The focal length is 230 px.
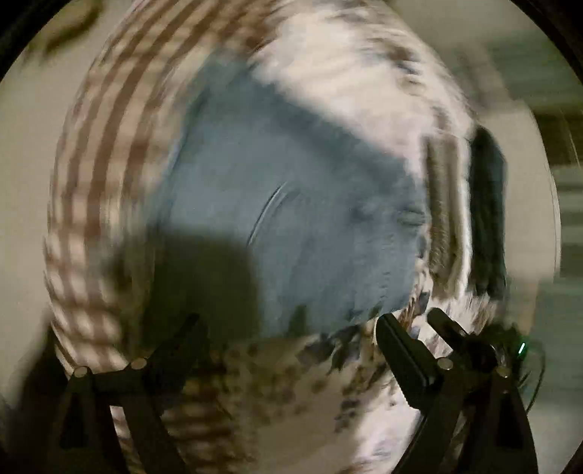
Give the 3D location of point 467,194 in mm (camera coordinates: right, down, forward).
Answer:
(298, -78, 305)

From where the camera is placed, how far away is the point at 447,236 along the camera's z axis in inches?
12.73

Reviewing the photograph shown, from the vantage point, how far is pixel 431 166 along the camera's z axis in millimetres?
343

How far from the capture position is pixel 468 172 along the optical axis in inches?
12.15

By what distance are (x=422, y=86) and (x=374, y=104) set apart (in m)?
0.269

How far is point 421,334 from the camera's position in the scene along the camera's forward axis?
13.27 inches

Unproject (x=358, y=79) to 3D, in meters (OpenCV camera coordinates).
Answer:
(0.093, -0.223, 0.261)

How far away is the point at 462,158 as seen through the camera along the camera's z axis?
29.5 cm

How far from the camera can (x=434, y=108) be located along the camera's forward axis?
0.408 meters

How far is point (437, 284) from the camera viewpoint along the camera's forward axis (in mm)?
367

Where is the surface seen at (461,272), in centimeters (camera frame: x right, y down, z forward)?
(27.6, 5.2, 29.8)

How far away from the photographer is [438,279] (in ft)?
1.140

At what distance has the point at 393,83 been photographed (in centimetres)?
31.2

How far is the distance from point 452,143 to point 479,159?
6.3 centimetres

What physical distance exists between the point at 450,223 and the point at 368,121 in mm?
216
